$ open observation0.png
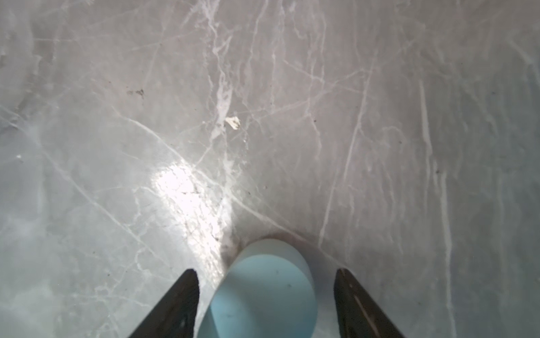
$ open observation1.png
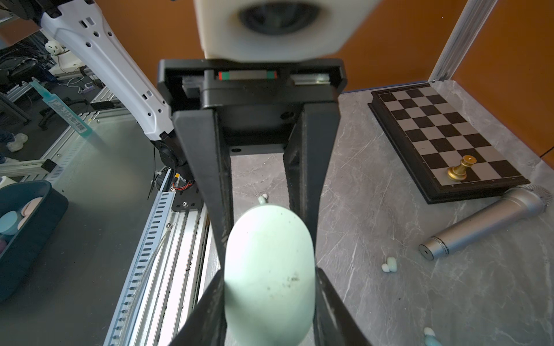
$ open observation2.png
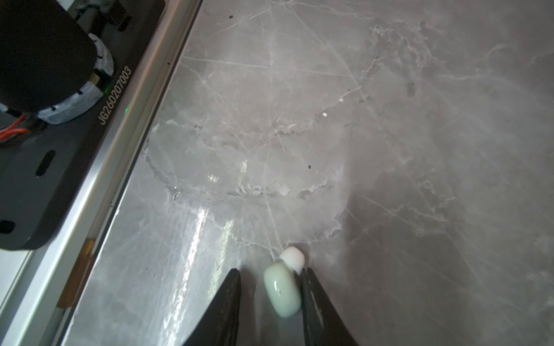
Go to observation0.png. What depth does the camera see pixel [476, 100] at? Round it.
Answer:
0.10m or so.
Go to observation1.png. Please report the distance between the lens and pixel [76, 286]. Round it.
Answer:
Roughly 0.37m from the viewpoint.
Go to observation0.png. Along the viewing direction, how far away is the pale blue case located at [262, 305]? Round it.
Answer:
I'd estimate 0.09m.
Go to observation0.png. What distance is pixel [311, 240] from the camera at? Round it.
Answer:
Pixel [311, 240] sits about 0.11m away.
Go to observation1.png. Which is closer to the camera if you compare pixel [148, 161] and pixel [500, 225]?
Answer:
Pixel [500, 225].
